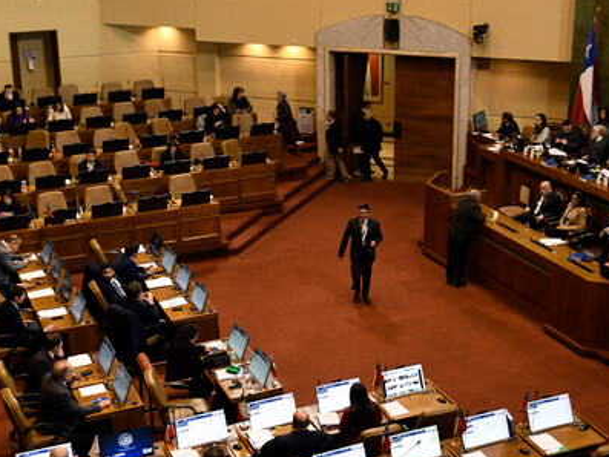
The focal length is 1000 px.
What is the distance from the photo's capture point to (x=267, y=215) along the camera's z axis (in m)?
16.0

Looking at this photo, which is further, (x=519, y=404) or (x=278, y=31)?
(x=278, y=31)

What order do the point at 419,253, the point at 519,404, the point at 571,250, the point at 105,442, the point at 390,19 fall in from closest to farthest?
the point at 105,442, the point at 519,404, the point at 571,250, the point at 419,253, the point at 390,19

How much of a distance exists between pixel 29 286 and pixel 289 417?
173 inches

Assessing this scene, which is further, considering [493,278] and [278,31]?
[278,31]

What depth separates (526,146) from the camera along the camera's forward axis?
48.7ft

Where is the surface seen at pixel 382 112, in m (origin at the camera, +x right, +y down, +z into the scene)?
(1.69, -2.51, 21.59)

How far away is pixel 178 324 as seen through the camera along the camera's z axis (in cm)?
1058

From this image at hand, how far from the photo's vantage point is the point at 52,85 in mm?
20633

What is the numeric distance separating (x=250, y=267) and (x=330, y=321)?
2259mm

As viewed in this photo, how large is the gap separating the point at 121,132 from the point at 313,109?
421cm

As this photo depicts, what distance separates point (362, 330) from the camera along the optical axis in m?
11.8

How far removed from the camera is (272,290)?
1307 centimetres

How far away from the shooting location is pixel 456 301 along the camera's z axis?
1263 cm

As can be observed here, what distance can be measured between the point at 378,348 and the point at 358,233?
162cm

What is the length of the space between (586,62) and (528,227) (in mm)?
4606

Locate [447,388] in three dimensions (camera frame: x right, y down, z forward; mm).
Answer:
(1481, 1665, 10368)

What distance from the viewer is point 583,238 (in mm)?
12421

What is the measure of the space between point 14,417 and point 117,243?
5.37m

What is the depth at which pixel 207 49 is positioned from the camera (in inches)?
795

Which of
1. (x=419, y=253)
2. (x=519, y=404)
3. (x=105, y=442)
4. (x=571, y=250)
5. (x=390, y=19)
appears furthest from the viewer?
(x=390, y=19)

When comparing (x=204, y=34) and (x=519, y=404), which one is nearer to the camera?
(x=519, y=404)

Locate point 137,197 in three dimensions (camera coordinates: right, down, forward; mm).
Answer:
(-2446, -463, 14850)
